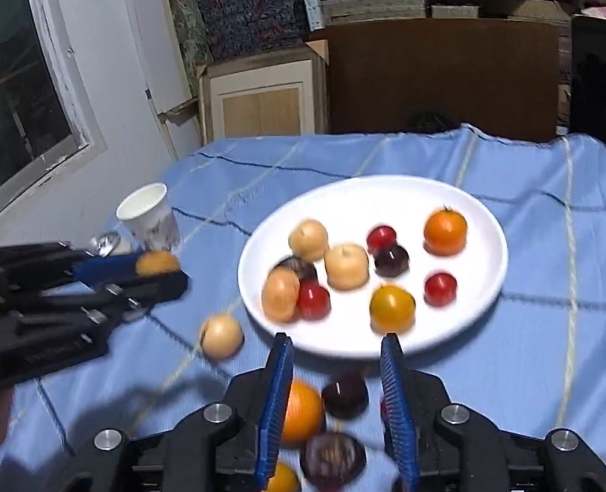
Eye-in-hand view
How far off is the pale fruit at 222,336 from whoever took this picture? In cm, please.
=> 30.6 cm
How far away does the plate at 477,274 sit from the point where this was shot? In cm, please.
=> 31.0 cm
How much farther into the scene does the point at 287,111 lie than the point at 530,83? In cm, please.
=> 44.0 cm
Check: the point at 109,440 nearer than 2.9 cm to camera?
=> no
Depth of the point at 454,82 from the viewer? In cm, please.
=> 108.6 cm
What's the camera depth reading for the point at 593,289? In cm, please.
=> 26.5 cm
Tell me: the point at 468,90 or the point at 229,67, which is nearer the camera?
=> the point at 468,90
